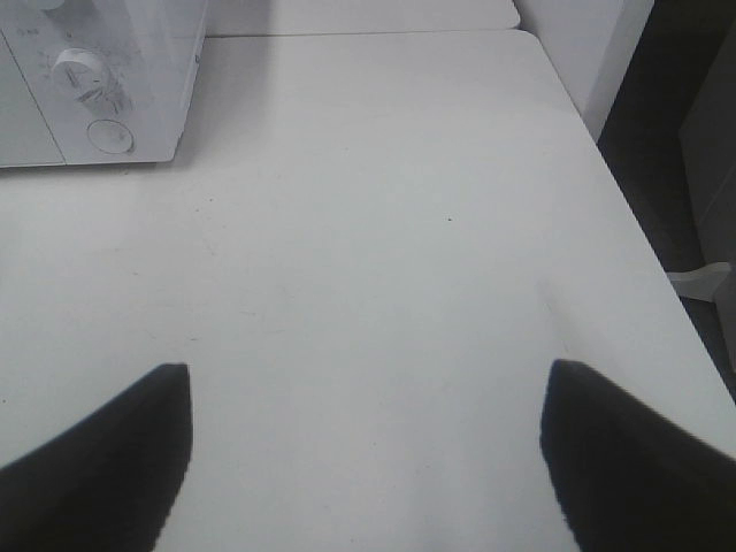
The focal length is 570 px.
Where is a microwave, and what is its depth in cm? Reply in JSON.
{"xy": [98, 74], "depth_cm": 43.0}
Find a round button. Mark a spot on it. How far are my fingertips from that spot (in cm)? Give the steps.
Where the fingertips would meet: at (369, 402), depth: about 12.0 cm
Round button: at (110, 137), depth: about 48.6 cm
Ahead = object depth - fingertip depth = 48.6 - 12.0 = 36.6 cm
Right of the fingertips: about -21.6 cm
Down from the fingertips: about -12.8 cm
Distance = sqrt(ahead^2 + right^2 + down^2) = sqrt(36.6^2 + (-21.6)^2 + (-12.8)^2) = 44.4 cm
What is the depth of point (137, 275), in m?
0.45
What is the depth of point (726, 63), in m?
1.57
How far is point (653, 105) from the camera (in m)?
1.94
